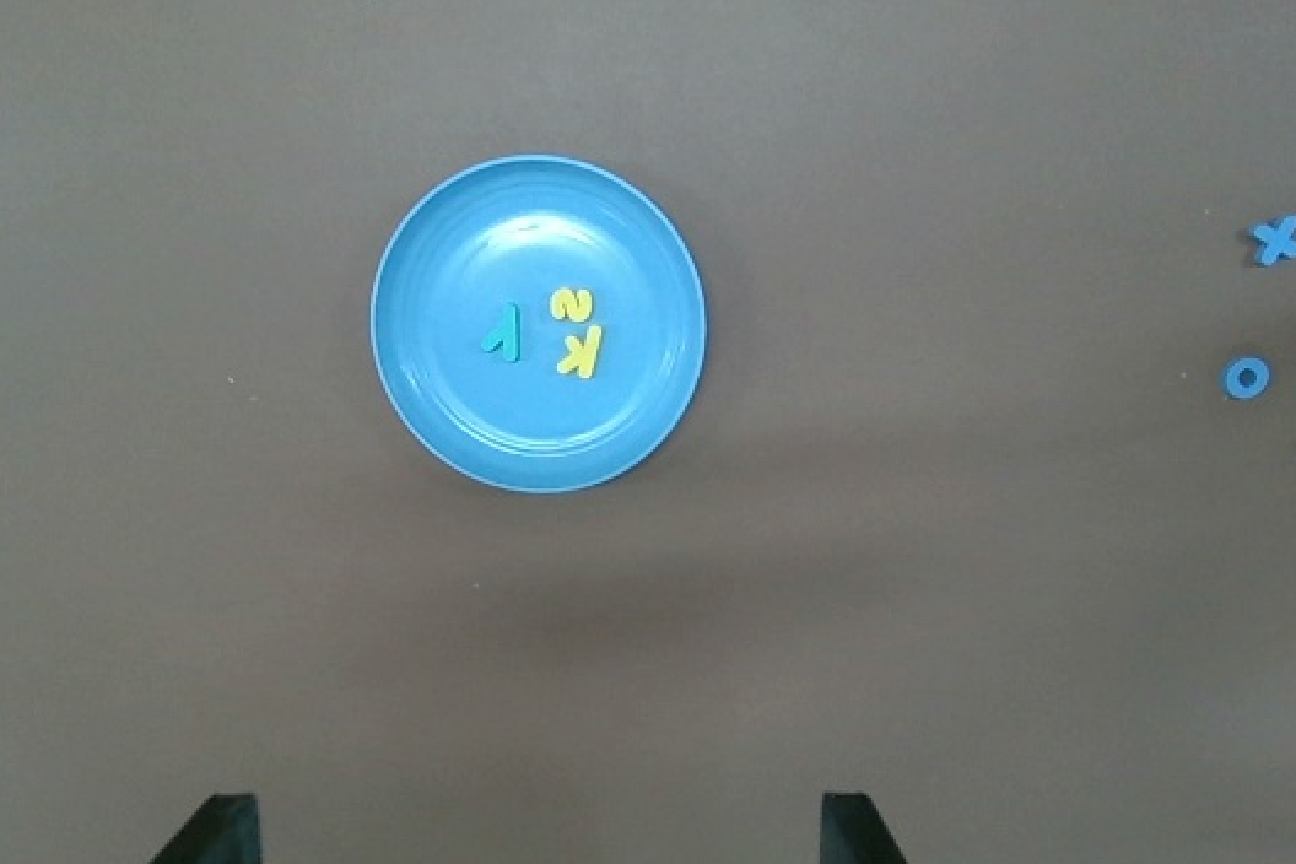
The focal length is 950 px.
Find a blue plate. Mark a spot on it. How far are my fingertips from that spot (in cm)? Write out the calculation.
Where the fingertips would meet: at (544, 814), depth ~ 16.4 cm
Blue plate: at (538, 303), depth ~ 57.3 cm
Ahead = object depth - fingertip depth = 57.3 - 16.4 = 40.9 cm
Right of the fingertips ~ -2.9 cm
Down from the fingertips ~ -15.4 cm
Total distance = sqrt(ahead**2 + right**2 + down**2) = sqrt(40.9**2 + (-2.9)**2 + (-15.4)**2) = 43.8 cm
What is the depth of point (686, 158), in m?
0.56
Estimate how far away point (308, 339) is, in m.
0.59
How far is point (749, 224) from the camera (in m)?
0.56
